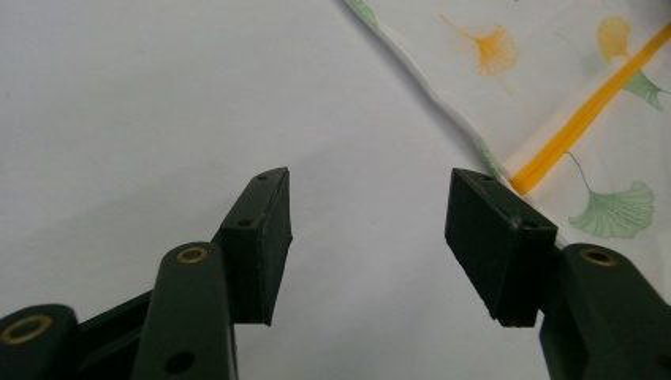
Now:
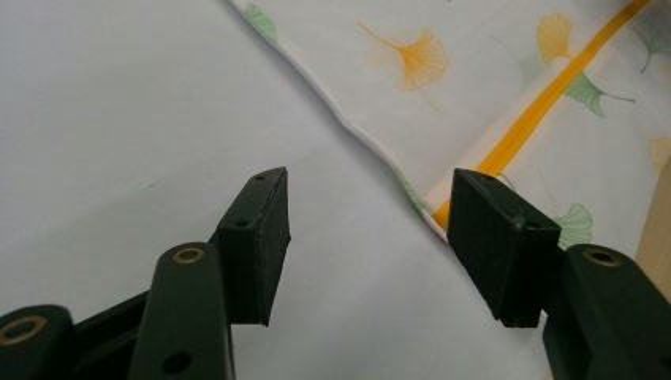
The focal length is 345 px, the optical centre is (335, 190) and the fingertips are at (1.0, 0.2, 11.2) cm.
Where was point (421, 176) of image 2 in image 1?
[500, 146]
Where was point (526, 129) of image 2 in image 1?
[588, 116]
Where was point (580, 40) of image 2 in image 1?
[637, 41]
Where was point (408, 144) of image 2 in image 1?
[487, 119]
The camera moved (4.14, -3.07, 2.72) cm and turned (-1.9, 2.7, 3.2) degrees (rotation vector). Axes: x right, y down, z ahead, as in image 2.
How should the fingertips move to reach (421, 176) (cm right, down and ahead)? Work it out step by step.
Same point in image 1: (500, 146)
Lens distortion: small
Corrected for the turn = (500, 146) rotated by (1.9, -2.7, -3.2) degrees = (478, 127)
Disparity in x = 478 - 421 = 57 px
Pixels from centre = 478 - 335 = 143 px
Depth = (focal length · move right - pixels from centre · move ahead) / disparity = (345 · 4.14 - 143 · 2.72) / 57 = (1428.3 - 388.96) / 57 = 1039.34 / 57 = 18.2 cm
Right of the camera = (x - centre x) · depth / focal length = (421 - 335) · 18.2 / 345 = 4.5 cm
Down from the camera = (y - centre y) · depth / focal length = (176 - 190) · 18.2 / 345 = -0.7 cm
Offset = (right, down, depth) - fingertips = (4.5, -0.7, 18.2) - (1.0, 0.2, 11.2) = (3.5, -0.9, 7.0) cm
Between the fingers? no
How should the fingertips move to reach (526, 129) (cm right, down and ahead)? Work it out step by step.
Same point in image 1: (588, 116)
Lens distortion: small
Corrected for the turn = (588, 116) rotated by (1.9, -2.7, -3.2) degrees = (561, 93)
Disparity in y = 93 - 129 = -36 px
Pixels from centre = 93 - 190 = -97 px
Depth = (focal length · move down - pixels from centre · move ahead) / disparity = (345 · (-3.07) - (-97) · 2.72) / (-36) = (-1059.15 - (-263.84)) / (-36) = -795.31 / (-36) = 22.1 cm
Right of the camera = (x - centre x) · depth / focal length = (526 - 335) · 22.1 / 345 = 12.2 cm
Down from the camera = (y - centre y) · depth / focal length = (129 - 190) · 22.1 / 345 = -3.9 cm
Offset = (right, down, depth) - fingertips = (12.2, -3.9, 22.1) - (1.0, 0.2, 11.2) = (11.2, -4.1, 10.9) cm
Between the fingers? no
